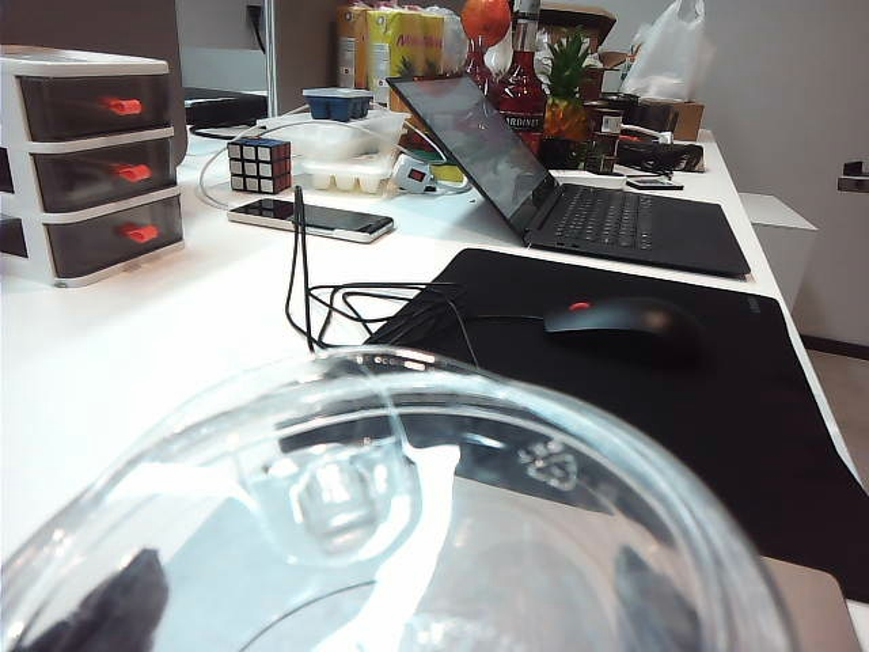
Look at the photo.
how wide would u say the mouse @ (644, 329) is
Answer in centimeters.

4.1 centimeters

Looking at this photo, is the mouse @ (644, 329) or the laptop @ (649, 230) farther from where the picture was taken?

The laptop

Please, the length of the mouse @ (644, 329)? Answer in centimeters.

10.4 centimeters

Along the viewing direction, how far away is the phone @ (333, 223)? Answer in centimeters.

63.7 centimeters

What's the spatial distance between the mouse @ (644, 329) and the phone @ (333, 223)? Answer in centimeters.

35.6 centimeters

